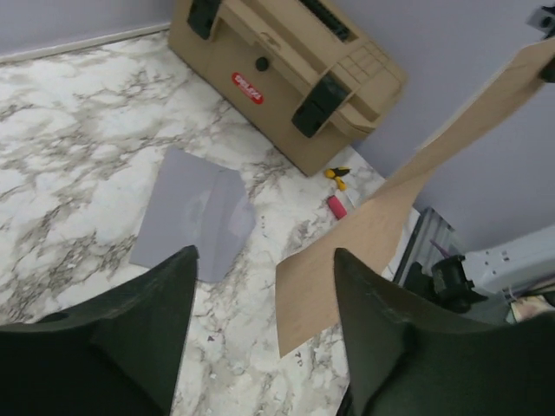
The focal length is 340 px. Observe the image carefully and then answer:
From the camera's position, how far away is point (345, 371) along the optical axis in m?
0.529

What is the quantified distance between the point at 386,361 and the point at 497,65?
0.758 meters

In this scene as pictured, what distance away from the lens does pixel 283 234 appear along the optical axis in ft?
1.987

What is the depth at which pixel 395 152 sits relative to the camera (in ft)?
2.783

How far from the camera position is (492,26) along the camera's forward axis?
617 millimetres

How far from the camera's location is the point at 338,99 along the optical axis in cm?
54.7

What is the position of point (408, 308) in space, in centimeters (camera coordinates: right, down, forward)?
(3.1, 2.3, 8.1)

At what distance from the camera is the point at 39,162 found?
45.7cm

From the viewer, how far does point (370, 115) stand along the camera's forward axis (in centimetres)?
56.5

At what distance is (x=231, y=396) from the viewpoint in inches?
16.92

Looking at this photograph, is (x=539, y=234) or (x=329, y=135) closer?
(x=539, y=234)

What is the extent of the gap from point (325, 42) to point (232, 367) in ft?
1.739

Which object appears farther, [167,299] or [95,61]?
[95,61]

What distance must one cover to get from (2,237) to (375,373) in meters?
0.466

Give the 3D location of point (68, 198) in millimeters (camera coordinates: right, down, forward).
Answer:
(-284, -19, 453)

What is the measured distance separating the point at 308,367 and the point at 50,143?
49.4cm

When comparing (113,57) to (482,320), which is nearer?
(113,57)
